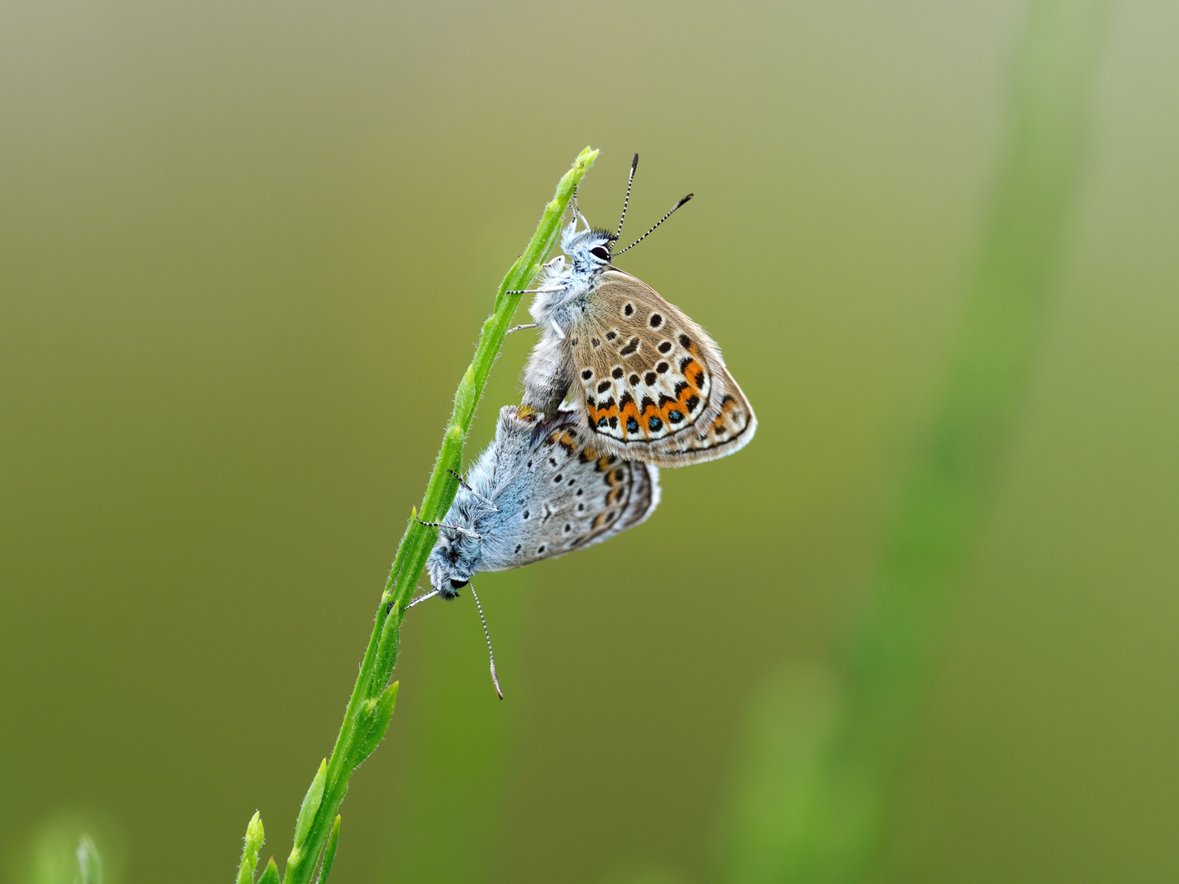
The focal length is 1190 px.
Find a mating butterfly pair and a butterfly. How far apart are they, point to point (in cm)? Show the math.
Mating butterfly pair: pixel (604, 418), depth ≈ 7.1 cm
Butterfly: pixel (629, 358), depth ≈ 7.3 cm
Difference across the image ≈ 0.4 cm
Depth difference = 7.3 − 7.1 = 0.2 cm
Distance = √(difference across the image² + depth difference²) = √(0.4² + 0.2²) = 0.4 cm
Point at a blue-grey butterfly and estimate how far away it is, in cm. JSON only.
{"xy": [535, 502], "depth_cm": 6.9}
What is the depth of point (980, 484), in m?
0.053
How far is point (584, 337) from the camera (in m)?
0.073
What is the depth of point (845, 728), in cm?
5.4
